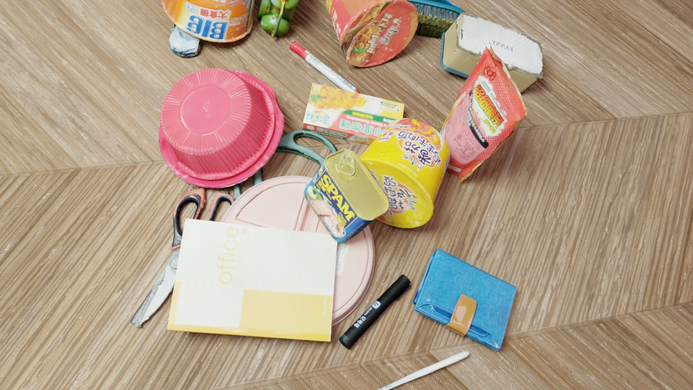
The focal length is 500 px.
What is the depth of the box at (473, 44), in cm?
85.4
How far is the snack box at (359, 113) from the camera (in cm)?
80.3
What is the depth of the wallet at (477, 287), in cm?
71.1
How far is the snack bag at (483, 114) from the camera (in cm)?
72.4
